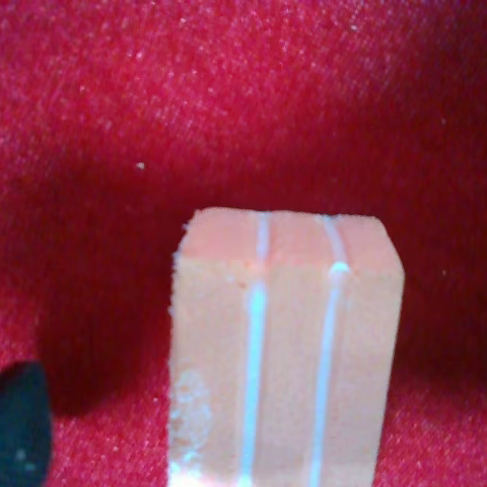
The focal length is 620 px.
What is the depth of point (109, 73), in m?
0.109
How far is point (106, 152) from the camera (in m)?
0.114
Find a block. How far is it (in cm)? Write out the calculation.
Location: (288, 296)
Opposite edges: (172, 345), (392, 356)
Apparent size = √((392 - 172)² + (356 - 345)²) = 220 px
Actual size ≈ 3.5 cm
Depth = focal length × actual size / apparent size = 620 × 3.5 / 220 = 9.9 cm
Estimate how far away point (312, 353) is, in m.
0.098
